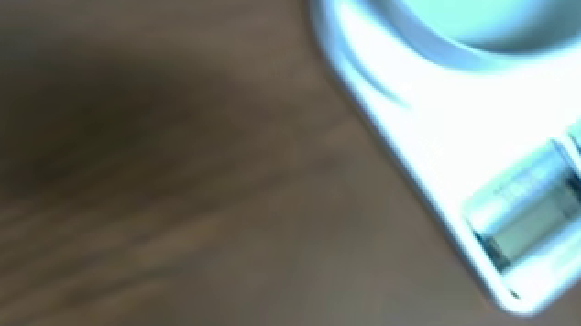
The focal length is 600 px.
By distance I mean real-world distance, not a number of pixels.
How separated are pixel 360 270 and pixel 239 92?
111 mm

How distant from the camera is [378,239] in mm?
299

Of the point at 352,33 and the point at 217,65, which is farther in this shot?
the point at 217,65

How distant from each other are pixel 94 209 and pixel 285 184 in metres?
0.091

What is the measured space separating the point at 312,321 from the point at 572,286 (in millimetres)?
137

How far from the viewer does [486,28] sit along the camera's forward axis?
28.6cm

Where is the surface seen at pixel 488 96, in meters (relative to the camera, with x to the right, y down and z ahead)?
(0.100, -0.034, 0.290)

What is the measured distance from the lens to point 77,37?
32.7 cm

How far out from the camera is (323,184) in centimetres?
30.7

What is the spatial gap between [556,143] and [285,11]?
162 millimetres

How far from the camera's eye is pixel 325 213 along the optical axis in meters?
0.303

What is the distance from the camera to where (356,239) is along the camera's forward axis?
29.9 centimetres

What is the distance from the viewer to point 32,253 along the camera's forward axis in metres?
0.298

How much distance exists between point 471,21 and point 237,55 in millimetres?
123

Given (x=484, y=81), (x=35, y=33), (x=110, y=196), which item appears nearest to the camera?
(x=484, y=81)

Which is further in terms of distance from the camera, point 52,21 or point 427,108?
point 52,21

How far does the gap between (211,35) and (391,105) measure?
104 millimetres

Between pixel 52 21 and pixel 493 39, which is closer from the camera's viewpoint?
pixel 493 39

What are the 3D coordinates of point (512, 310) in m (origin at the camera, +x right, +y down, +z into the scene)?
(0.107, 0.072, 0.275)

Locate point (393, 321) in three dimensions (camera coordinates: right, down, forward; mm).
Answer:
(51, 78, 288)

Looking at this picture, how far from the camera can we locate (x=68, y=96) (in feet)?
1.044

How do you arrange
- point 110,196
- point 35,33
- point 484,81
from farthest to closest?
point 35,33, point 110,196, point 484,81

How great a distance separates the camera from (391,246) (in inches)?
11.73
